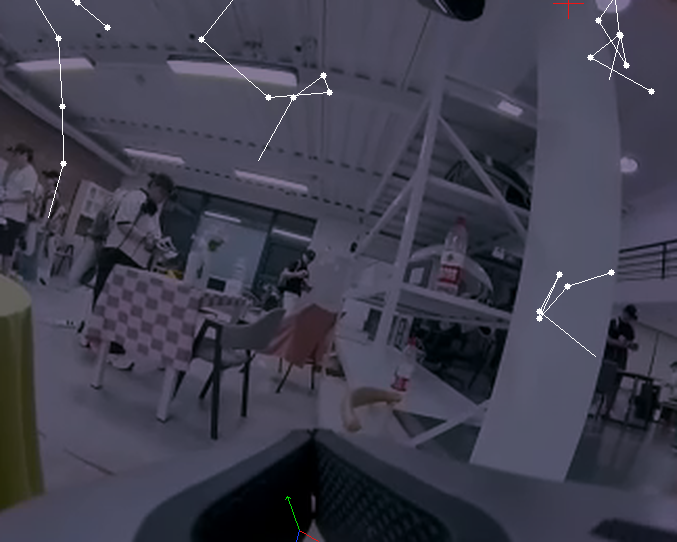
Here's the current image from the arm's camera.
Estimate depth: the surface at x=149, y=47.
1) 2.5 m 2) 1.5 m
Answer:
1
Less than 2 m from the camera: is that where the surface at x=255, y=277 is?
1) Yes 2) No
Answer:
2
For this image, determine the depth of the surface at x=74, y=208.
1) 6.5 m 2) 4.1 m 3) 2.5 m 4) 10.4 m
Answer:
2
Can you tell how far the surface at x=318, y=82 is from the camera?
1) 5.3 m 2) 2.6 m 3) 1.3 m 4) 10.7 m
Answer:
2
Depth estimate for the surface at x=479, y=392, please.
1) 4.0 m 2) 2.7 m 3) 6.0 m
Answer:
1
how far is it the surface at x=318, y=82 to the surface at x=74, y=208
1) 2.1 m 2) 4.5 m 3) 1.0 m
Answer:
2
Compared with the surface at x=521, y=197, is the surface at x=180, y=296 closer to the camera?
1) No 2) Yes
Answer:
1
